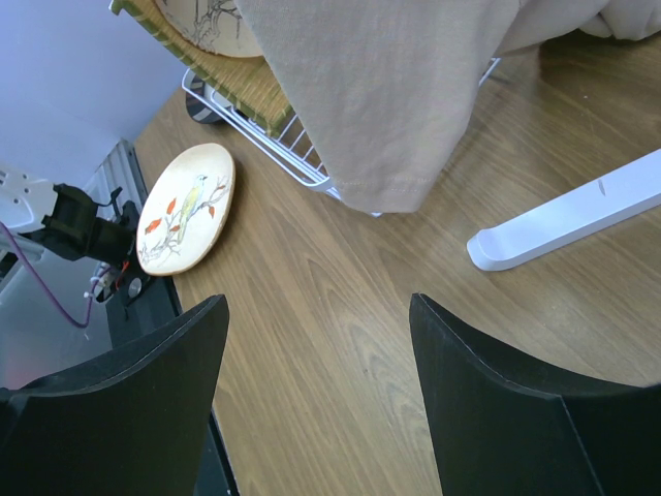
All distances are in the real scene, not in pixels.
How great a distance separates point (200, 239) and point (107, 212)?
30.8cm

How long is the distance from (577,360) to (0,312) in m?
1.081

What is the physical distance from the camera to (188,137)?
66.7 cm

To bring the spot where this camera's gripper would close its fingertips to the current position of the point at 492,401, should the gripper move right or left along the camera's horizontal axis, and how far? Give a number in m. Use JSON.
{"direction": "right", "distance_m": 0.034}

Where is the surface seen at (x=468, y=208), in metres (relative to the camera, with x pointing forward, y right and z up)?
(0.350, 0.117, 0.036)

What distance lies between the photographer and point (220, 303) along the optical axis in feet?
0.459

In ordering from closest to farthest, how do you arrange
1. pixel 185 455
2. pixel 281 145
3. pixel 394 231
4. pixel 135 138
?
1. pixel 185 455
2. pixel 394 231
3. pixel 281 145
4. pixel 135 138

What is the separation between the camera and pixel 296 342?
40.5cm

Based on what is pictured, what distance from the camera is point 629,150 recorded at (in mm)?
294

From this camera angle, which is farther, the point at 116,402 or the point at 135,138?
the point at 135,138

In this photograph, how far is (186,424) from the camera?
0.107 m

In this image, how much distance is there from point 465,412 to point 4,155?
0.930 meters

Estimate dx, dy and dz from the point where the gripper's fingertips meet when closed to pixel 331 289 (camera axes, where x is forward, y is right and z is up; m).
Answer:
(0.254, 0.004, -0.020)

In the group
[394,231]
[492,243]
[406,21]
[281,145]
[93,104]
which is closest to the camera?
[406,21]

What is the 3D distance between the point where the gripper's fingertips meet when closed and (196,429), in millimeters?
57

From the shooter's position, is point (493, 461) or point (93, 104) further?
point (93, 104)

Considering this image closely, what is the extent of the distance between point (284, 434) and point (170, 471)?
1.002 ft

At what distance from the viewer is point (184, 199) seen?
1.936 ft

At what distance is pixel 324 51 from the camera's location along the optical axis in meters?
0.168

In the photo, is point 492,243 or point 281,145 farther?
point 281,145

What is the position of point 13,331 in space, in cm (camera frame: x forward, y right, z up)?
(80.3, -64.0, -16.2)

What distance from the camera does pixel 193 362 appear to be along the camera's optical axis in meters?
0.112

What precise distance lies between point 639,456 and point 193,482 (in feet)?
0.356

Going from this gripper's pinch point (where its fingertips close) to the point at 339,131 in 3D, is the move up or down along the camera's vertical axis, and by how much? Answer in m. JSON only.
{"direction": "up", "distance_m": 0.077}

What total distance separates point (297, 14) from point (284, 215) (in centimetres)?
32.9

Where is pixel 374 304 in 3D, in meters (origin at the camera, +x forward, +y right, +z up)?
(0.370, 0.037, -0.049)

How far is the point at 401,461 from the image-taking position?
311 millimetres
